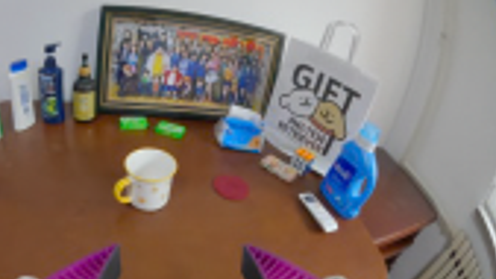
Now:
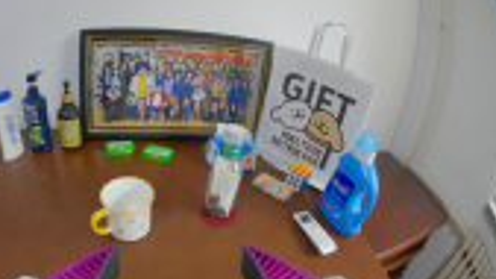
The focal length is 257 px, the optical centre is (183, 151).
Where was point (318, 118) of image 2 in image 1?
[324, 108]
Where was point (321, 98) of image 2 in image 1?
[328, 89]
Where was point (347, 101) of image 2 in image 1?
[353, 94]
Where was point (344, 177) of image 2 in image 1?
[347, 163]
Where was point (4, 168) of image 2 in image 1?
[14, 139]
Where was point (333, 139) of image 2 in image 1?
[336, 128]
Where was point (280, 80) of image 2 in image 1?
[290, 70]
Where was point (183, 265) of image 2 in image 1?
[200, 235]
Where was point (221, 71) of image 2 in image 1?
[234, 57]
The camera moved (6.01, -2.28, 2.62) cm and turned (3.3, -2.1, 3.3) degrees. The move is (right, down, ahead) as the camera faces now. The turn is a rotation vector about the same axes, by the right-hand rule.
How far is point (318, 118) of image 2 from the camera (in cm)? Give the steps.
Match in image 1: (324, 108)
Lens distortion: too large to triangulate
Depth ≈ 60.5 cm
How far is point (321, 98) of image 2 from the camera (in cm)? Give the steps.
Match in image 1: (328, 89)
Lens distortion: too large to triangulate
Depth ≈ 58.5 cm
